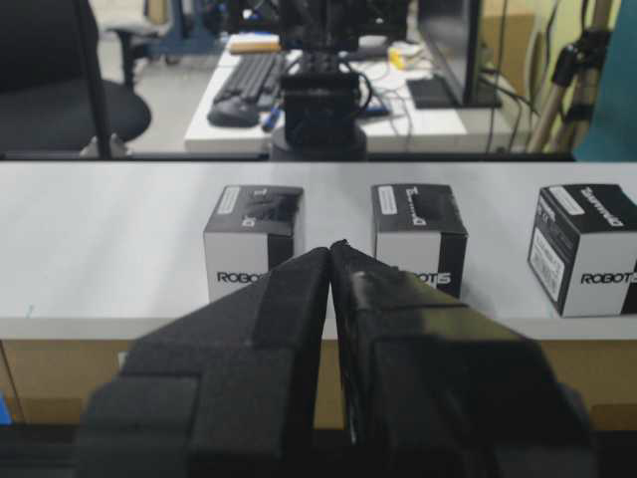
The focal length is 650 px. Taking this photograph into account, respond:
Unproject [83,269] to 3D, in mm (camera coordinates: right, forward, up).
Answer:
(-147, 412, -13)

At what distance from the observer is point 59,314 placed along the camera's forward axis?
1.211 feet

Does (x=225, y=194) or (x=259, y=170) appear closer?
(x=225, y=194)

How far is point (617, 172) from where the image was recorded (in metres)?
0.524

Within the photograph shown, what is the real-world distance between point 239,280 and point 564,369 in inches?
8.20

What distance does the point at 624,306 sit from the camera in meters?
0.359

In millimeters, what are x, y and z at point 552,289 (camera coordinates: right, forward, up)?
(137, 372, -24)

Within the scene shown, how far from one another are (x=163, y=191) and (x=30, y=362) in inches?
6.38

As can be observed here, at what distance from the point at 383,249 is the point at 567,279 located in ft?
0.338

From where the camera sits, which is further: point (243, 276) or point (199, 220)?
point (199, 220)

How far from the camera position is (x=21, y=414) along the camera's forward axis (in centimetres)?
44.2

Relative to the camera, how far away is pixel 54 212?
1.577ft

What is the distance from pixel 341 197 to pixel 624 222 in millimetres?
209

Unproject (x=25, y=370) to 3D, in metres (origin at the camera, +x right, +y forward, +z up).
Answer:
(-0.188, 0.421, -0.080)

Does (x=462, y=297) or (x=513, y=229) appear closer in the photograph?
(x=462, y=297)

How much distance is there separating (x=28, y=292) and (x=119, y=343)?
6.2 cm

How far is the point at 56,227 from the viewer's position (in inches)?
18.17

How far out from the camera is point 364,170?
0.538 metres

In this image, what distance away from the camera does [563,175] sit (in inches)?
20.60

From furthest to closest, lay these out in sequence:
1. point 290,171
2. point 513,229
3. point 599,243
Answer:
point 290,171
point 513,229
point 599,243

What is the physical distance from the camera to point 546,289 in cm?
38.2

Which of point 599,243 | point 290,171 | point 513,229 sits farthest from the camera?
point 290,171

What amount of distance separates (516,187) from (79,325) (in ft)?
1.102
